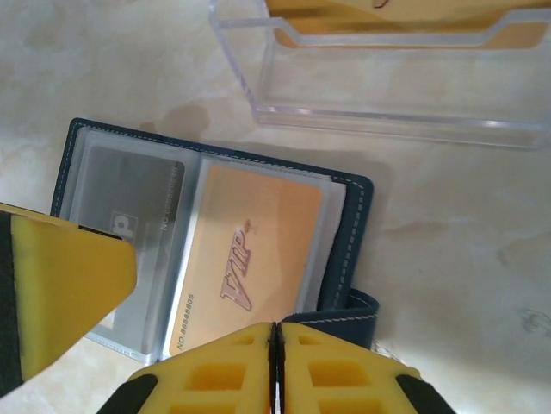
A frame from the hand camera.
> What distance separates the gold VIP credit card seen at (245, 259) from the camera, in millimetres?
131 mm.
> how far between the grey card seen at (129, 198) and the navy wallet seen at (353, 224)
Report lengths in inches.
3.9 in.
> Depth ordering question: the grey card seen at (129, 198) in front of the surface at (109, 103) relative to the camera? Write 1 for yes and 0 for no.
1
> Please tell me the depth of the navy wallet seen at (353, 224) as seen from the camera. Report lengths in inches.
4.8 in.
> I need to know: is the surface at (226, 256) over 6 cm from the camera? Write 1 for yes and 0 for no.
1
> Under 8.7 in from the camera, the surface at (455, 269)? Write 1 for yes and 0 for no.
1
